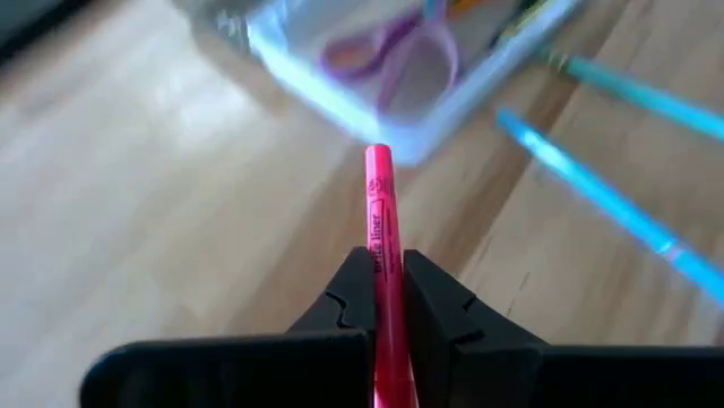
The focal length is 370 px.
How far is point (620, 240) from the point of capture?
156 mm

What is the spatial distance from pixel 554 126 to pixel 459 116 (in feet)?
0.16

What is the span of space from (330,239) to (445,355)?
0.397 feet

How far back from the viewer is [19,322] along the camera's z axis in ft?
0.63

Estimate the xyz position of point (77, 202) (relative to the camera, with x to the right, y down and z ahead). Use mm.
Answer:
(-179, -3, 226)

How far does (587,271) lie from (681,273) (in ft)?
0.11

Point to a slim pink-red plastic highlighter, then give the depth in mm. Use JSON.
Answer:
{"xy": [380, 245], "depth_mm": 99}

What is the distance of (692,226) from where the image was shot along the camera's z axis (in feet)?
0.50

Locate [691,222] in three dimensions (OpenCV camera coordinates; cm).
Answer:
(13.9, 0.7, 15.4)

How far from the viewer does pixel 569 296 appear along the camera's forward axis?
0.488 feet

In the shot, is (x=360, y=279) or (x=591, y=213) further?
(x=591, y=213)

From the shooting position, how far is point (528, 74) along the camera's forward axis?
0.694ft

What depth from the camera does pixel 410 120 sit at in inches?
7.85

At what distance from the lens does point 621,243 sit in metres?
0.15

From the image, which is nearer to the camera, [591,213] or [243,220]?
[591,213]

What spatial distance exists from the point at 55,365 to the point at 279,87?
0.19 meters

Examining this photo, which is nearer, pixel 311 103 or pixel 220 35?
pixel 311 103

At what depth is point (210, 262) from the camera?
188 millimetres
